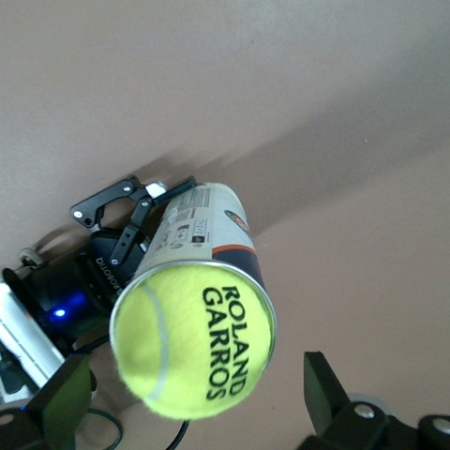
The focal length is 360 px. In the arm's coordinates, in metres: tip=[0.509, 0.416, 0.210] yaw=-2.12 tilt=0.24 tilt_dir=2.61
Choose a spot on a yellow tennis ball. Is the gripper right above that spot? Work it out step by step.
Yellow tennis ball: pixel (192, 340)
Spot straight below the gripper: (197, 358)
Offset right in the image ≈ 0.000 m
Offset up in the image ≈ 0.026 m
Image right, in the arm's axes = (cos(yaw), sin(yaw)) = (cos(-2.12), sin(-2.12)) = (-0.522, -0.853)
Image up, in the arm's axes = (-sin(yaw), cos(yaw)) = (0.853, -0.522)
Move = offset right × image right + offset up × image up = 0.000 × (-0.522, -0.853) + 0.026 × (0.853, -0.522) = (0.022, -0.014) m
Goal = tip + move = (0.509, 0.416) + (0.022, -0.014) = (0.531, 0.402) m
Distance to move = √(0.022² + (-0.014)²) = 0.026 m
Lined up (within 0.02 m)? 0.026 ≥ 0.02, so no
